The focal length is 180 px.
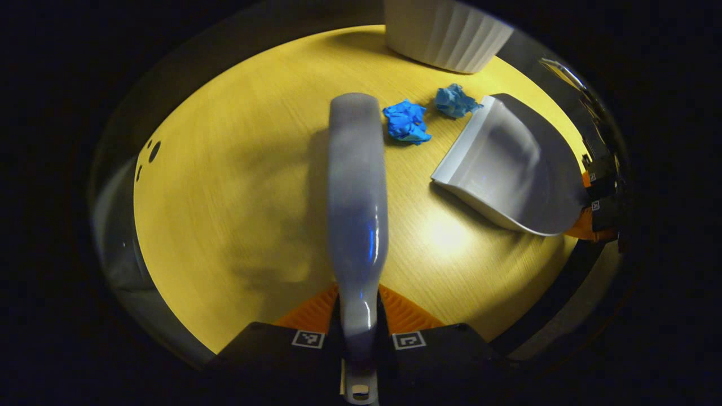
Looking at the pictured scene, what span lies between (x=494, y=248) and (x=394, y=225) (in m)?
0.13

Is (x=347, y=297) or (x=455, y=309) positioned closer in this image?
(x=347, y=297)

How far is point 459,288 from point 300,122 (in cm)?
26.6

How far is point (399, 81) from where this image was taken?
0.18 meters

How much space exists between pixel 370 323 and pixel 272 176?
162mm

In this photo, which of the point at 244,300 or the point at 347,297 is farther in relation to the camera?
the point at 244,300

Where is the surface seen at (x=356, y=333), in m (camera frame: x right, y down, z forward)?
(-0.002, 0.079, 0.076)

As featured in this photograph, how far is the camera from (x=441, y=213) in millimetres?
162

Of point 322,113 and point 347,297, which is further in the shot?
point 322,113

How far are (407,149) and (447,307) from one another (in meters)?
0.20

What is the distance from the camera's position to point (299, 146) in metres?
0.16

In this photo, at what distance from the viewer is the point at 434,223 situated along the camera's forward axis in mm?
161

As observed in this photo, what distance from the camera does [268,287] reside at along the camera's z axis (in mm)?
149

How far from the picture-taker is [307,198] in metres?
0.16

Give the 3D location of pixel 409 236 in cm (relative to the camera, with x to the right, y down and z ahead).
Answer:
(4.5, 3.2, 15.9)

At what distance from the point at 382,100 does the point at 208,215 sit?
0.823ft

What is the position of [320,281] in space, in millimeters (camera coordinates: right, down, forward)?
(-37, 79, 152)

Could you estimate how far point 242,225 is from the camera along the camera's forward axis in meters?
0.15

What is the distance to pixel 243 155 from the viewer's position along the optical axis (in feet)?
0.52

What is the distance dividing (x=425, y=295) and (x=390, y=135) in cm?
18.8

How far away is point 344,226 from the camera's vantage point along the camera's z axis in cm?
9.3
